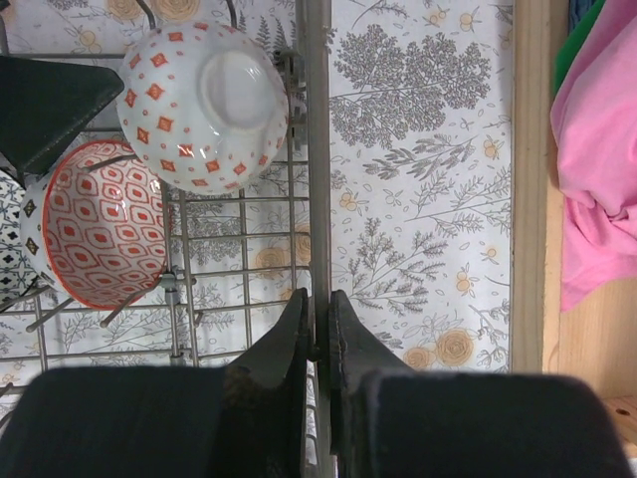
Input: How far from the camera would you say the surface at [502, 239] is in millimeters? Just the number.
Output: 385
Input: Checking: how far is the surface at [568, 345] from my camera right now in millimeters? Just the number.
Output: 403
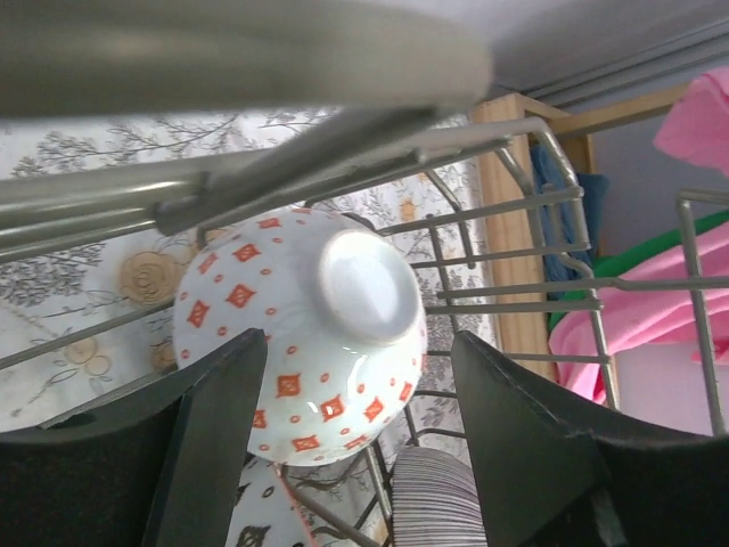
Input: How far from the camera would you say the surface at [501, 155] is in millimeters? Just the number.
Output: 208
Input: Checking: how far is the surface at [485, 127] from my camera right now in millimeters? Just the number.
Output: 143
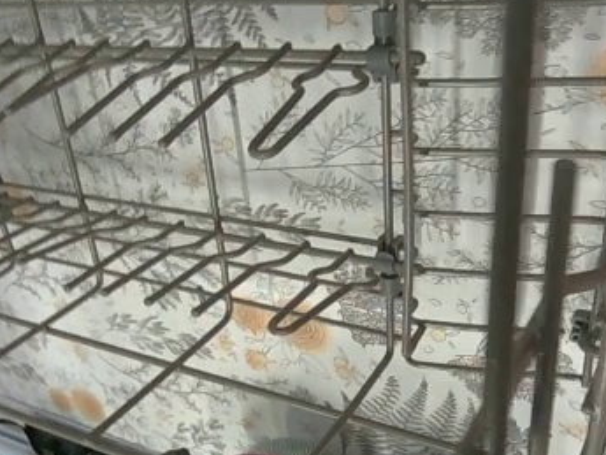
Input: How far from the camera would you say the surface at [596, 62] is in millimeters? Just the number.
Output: 297
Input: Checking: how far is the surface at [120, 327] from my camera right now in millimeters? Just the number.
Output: 559
